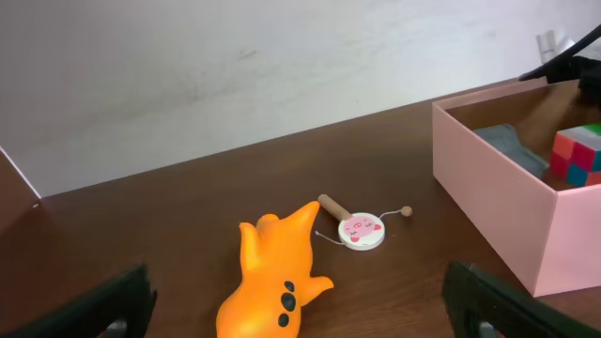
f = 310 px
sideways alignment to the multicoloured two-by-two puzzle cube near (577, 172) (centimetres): right 23.9
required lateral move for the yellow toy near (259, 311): left
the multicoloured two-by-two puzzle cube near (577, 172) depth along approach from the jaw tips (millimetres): 164
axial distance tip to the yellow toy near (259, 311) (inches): 3.1
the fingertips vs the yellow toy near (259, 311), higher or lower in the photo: higher
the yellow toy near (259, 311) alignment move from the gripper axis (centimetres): left 2.9; down 11.3
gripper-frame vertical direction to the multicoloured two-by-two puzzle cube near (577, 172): down
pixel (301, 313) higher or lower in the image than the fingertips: lower
